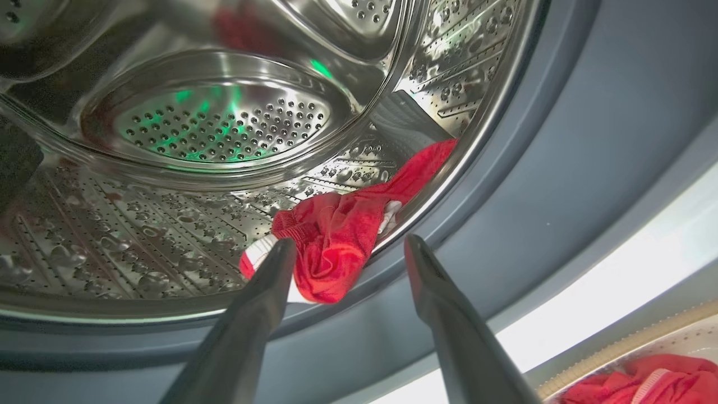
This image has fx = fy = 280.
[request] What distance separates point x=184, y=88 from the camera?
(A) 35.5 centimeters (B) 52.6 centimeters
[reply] (A) 35.5 centimeters
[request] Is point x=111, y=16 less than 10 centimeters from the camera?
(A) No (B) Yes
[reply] (A) No
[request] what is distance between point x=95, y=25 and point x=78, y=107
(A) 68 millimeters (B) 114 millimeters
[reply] (B) 114 millimeters
